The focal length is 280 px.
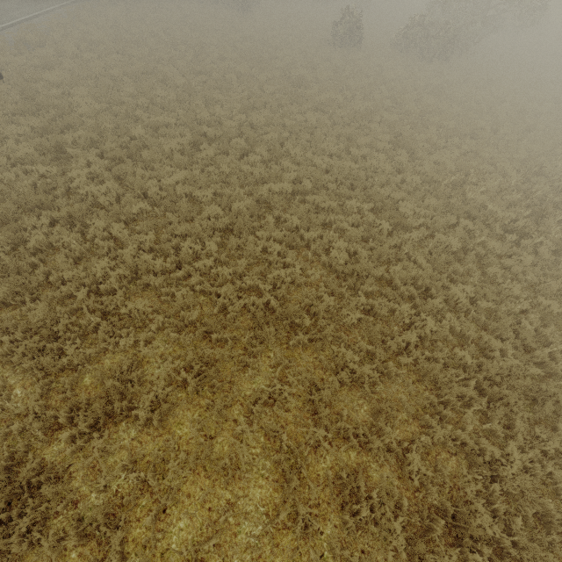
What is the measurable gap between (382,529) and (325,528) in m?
0.98

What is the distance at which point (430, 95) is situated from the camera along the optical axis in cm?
1970

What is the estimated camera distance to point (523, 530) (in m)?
5.16

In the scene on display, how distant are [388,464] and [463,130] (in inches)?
699

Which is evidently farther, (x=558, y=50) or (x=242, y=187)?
(x=558, y=50)

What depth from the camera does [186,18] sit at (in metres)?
24.9

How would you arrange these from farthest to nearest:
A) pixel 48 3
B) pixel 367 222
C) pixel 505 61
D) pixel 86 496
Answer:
pixel 505 61 > pixel 48 3 > pixel 367 222 > pixel 86 496

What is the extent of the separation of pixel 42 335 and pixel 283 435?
536 cm

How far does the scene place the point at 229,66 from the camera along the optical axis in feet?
60.4

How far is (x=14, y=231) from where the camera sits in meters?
7.52

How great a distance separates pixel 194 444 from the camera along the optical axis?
5.43 meters

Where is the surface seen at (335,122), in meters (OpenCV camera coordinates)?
(2.94, -8.64, 15.32)

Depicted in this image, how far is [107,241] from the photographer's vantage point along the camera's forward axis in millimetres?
7840

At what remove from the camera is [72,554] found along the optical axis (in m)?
4.35

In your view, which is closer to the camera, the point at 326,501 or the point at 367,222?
the point at 326,501

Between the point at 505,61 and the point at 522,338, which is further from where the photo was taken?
the point at 505,61

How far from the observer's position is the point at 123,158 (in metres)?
10.4

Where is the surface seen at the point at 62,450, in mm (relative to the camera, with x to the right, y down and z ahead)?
(-3971, 3092, 5113)

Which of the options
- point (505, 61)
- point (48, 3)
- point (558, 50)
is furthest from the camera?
point (558, 50)

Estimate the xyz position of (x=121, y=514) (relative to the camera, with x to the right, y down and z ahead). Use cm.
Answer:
(-267, 390, 470)

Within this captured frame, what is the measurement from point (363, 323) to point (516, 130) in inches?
715

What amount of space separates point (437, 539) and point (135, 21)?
32919 mm

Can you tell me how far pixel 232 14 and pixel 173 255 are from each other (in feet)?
109
